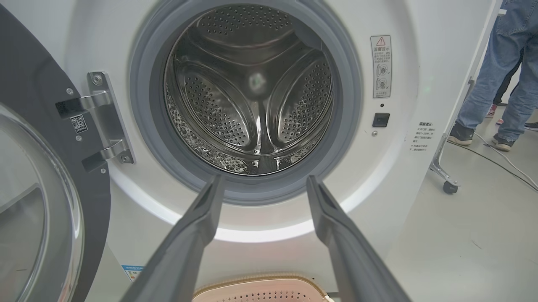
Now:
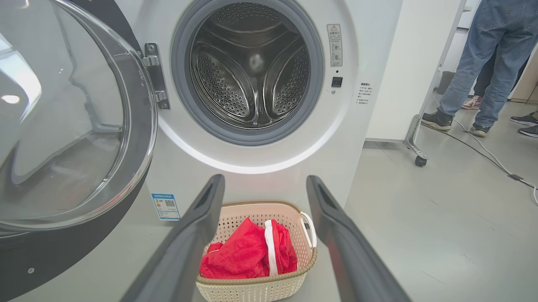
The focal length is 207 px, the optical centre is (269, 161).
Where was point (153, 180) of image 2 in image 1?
[122, 250]
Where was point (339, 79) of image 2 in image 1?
[385, 115]
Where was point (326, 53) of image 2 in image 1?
[367, 78]
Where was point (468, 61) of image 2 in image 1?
[489, 70]
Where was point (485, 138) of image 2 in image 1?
[509, 152]
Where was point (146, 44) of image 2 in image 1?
[89, 74]
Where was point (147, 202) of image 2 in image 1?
[118, 272]
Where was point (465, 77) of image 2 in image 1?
[486, 88]
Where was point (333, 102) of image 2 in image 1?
[373, 147]
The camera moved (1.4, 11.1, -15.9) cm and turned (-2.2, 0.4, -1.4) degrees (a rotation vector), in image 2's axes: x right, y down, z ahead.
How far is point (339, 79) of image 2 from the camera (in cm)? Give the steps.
In image 1: (385, 115)
Lens distortion: small
Without the rotation = (385, 115) rotated by (2.2, -0.4, 1.4) degrees = (385, 110)
Shift in x = 385 - 339 = 46 px
Pixels from centre = 385 - 269 = 116 px
Depth = (focal length × move right - pixels from centre × move ahead) / shift = (207 × 1.4 - 116 × (-15.9)) / 46 = (289.8 - (-1844.4)) / 46 = 2134.2 / 46 = 46.4 cm
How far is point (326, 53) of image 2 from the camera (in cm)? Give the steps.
In image 1: (367, 78)
Lens distortion: small
Without the rotation = (367, 78) rotated by (2.2, -0.4, 1.4) degrees = (369, 71)
Shift in x = 369 - 326 = 43 px
Pixels from centre = 369 - 269 = 100 px
Depth = (focal length × move right - pixels from centre × move ahead) / shift = (207 × 1.4 - 100 × (-15.9)) / 43 = (289.8 - (-1590)) / 43 = 1879.8 / 43 = 43.7 cm
